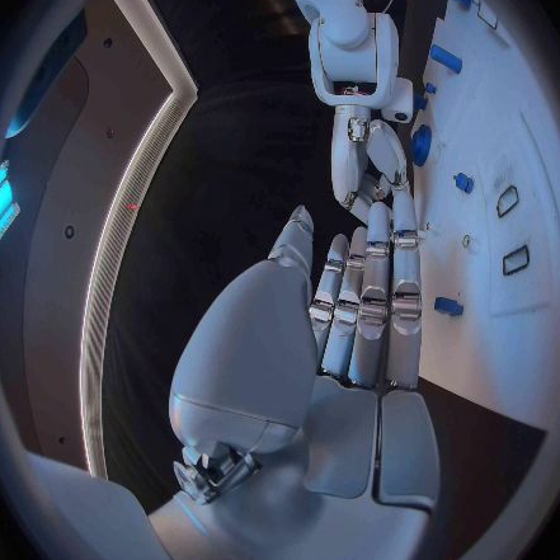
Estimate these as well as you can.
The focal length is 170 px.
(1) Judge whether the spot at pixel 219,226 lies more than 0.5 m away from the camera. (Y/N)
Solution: Y
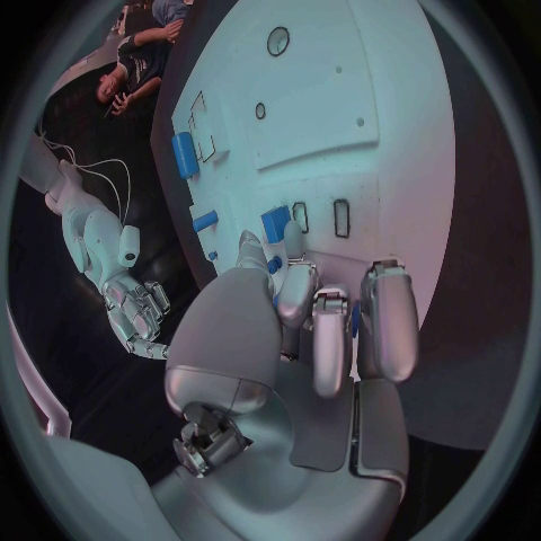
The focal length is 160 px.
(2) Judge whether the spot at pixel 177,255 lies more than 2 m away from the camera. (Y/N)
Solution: N
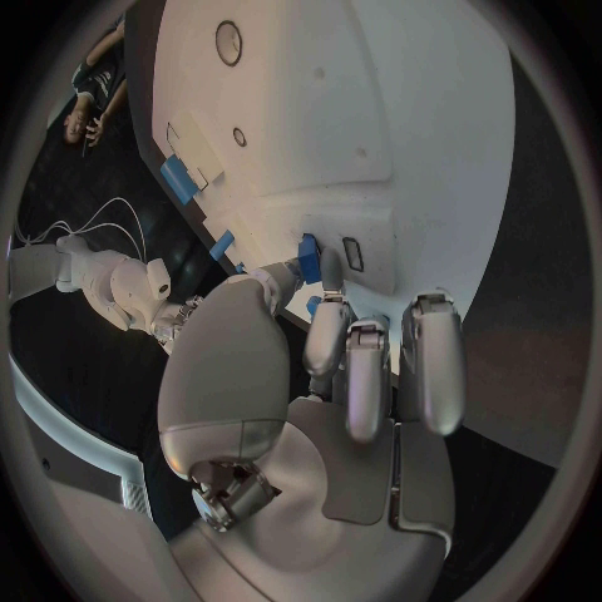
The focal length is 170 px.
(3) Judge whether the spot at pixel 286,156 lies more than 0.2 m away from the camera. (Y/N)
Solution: N
